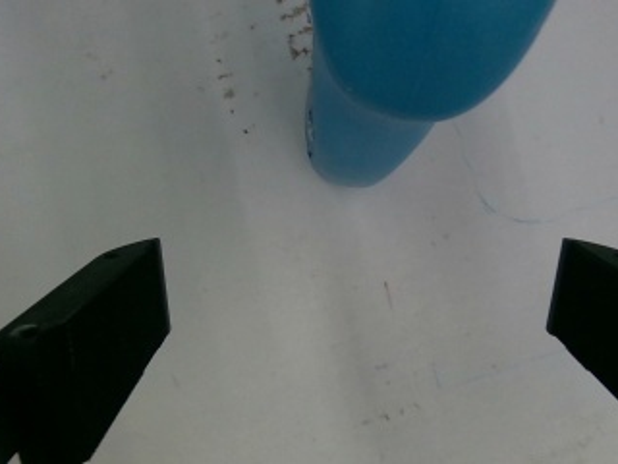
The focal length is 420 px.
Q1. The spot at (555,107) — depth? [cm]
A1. 23 centimeters

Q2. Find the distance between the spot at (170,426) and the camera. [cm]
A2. 23 centimeters

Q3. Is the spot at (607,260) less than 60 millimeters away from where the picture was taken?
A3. no

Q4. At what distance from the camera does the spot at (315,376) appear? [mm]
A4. 230 millimeters

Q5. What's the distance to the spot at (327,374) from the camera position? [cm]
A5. 23 centimeters

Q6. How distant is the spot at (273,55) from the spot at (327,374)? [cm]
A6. 18 centimeters

